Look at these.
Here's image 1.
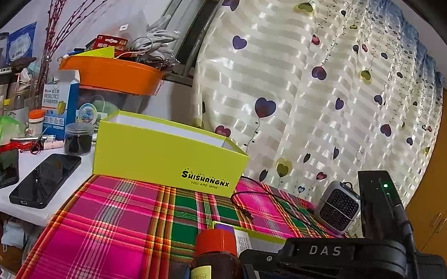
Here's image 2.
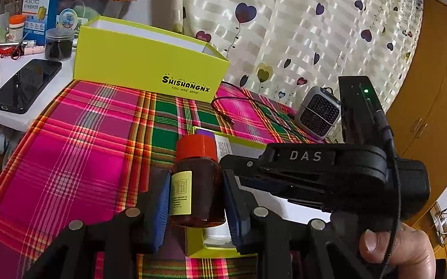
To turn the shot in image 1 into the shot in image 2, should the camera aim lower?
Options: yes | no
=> yes
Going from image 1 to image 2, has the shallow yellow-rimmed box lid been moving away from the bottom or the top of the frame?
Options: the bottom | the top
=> the bottom
